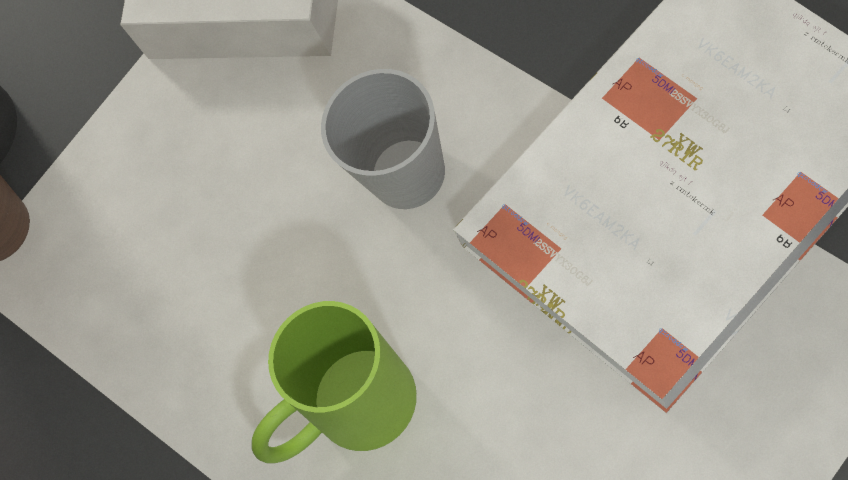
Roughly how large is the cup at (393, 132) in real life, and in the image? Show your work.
True span ~ 7.0 cm
Edges: (355, 178), (427, 93)
Span in pixels = sqrt((427 - 355)**2 + (178 - 93)**2) = 111 px
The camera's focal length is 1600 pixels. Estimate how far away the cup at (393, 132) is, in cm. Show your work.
Depth = focal length * true span / span in pixels = 1600 * 7.0 / 111 = 100.9 cm
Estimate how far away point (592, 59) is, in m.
1.046
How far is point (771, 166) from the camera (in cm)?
95.6
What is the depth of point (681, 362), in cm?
92.5
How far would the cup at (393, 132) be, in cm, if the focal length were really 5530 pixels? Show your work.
Depth = focal length * true span / span in pixels = 5530 * 7.0 / 111 = 348.7 cm
